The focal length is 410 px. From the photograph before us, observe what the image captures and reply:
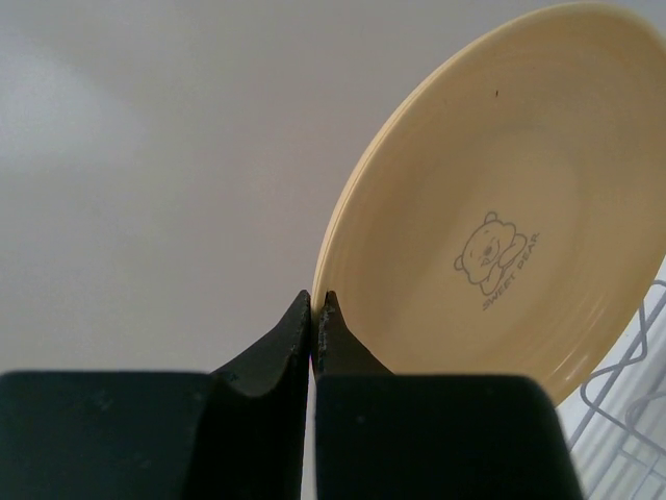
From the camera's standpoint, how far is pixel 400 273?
162 millimetres

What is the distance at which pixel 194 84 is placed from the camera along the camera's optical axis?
0.879ft

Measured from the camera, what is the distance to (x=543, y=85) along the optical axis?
14.8 cm

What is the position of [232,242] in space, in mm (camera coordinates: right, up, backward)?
(-73, 8, -297)

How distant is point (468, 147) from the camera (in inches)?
5.98

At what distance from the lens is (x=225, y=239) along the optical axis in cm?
29.5

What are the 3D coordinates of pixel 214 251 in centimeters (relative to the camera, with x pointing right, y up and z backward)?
(-8.5, 0.2, -29.6)

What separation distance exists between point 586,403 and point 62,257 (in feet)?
1.266

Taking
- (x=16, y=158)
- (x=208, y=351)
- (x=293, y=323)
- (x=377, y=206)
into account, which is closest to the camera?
(x=293, y=323)

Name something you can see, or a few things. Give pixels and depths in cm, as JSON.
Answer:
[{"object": "orange plate", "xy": [500, 208], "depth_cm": 17.1}]

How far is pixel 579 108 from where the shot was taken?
0.531 ft

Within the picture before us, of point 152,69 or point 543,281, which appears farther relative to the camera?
point 152,69

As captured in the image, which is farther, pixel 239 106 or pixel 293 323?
pixel 239 106

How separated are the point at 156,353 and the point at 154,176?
0.129 meters

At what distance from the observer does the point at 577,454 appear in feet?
0.969

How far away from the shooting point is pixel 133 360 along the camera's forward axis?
0.979ft

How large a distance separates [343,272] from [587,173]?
12.7 centimetres

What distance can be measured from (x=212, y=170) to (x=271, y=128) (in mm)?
50
